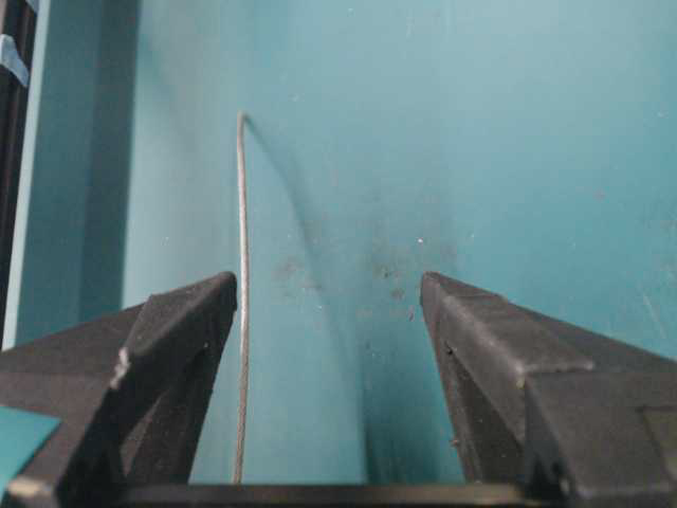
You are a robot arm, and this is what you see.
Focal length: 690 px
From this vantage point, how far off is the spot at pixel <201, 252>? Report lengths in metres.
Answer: 0.213 metres
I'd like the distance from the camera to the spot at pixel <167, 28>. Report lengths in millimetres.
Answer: 234 millimetres
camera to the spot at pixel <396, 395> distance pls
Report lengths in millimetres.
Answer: 200 millimetres
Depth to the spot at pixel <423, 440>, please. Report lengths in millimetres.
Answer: 196 millimetres
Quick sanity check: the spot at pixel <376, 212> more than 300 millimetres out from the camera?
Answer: no
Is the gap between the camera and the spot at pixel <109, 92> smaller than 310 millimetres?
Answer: yes
